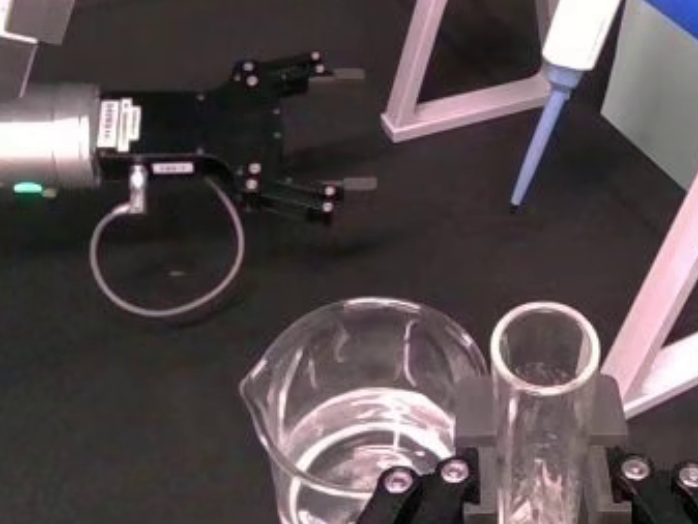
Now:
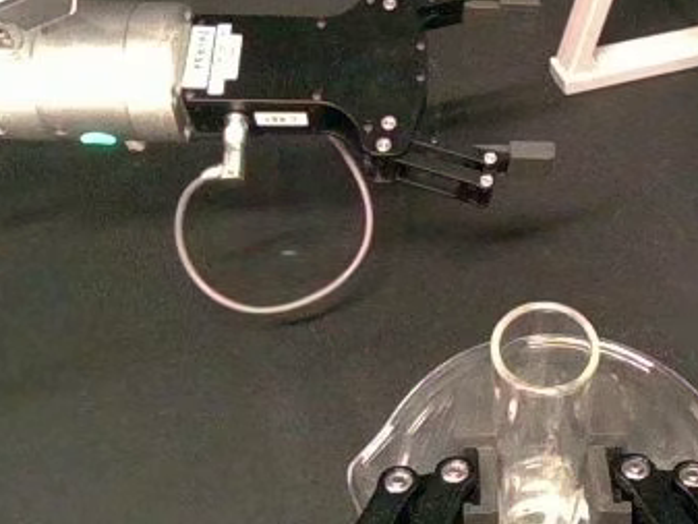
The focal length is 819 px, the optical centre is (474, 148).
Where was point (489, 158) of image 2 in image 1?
[329, 191]
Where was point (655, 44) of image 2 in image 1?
[463, 100]
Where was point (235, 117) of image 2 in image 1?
[137, 167]
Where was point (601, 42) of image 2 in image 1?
[420, 100]
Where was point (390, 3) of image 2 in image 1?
[252, 80]
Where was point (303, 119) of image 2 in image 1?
[189, 167]
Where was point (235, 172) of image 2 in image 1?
[140, 209]
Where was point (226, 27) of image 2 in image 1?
[128, 101]
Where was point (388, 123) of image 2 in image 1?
[254, 168]
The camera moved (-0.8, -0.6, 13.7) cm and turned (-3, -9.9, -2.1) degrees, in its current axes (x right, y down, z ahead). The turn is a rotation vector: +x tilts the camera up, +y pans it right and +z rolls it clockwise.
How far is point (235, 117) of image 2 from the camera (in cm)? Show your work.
In image 1: (137, 167)
Lens distortion: small
With the camera's turn undone = (137, 167) rotated by (3, 9.9, 2.1) degrees = (293, 115)
Parallax in x = 293 − 235 = 58 px
Pixels from centre = 293 − 474 = -181 px
Depth = (focal length × move right − pixels from centre × move ahead) / parallax = (819 × (-0.8) − (-181) × 13.7) / 58 = (-655.2 − (-2479.7)) / 58 = 1824.5 / 58 = 31.5 cm
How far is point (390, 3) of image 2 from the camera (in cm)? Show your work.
In image 1: (252, 80)
Lens distortion: small
With the camera's turn undone = (252, 80) rotated by (3, 9.9, 2.1) degrees = (401, 34)
Parallax in y = 34 − 3 = 31 px
Pixels from centre = 34 − 148 = -114 px
Depth = (focal length × move down − pixels from centre × move ahead) / parallax = (819 × (-0.6) − (-114) × 13.7) / 31 = (-491.4 − (-1561.8)) / 31 = 1070.4 / 31 = 34.5 cm
